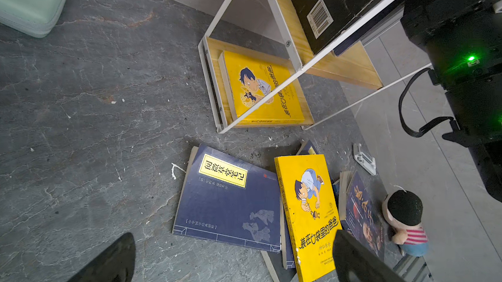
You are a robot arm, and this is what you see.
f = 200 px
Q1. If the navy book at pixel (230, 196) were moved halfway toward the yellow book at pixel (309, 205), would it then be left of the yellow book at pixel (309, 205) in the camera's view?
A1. yes

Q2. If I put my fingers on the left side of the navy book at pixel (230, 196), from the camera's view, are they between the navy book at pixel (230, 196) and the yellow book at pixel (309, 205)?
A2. no

